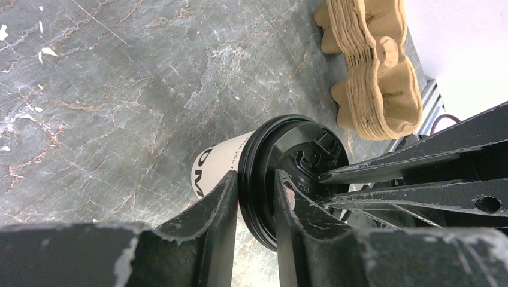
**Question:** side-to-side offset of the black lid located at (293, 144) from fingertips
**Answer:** 0.024 meters to the right

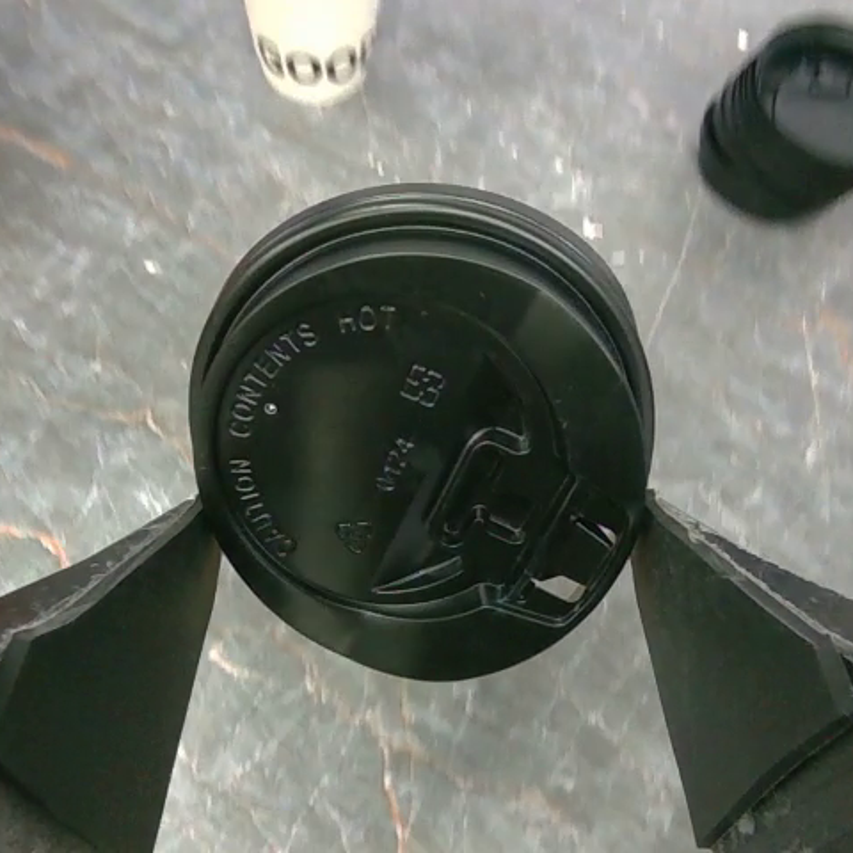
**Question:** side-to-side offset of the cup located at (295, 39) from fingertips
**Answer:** 0.069 meters to the left

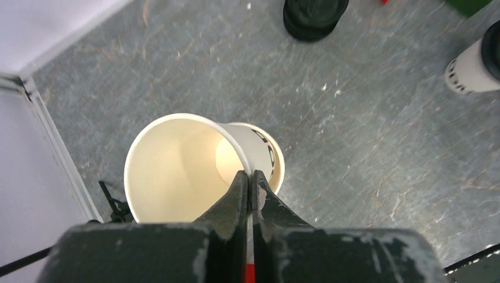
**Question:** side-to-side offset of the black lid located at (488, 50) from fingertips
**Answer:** 0.282 meters to the right

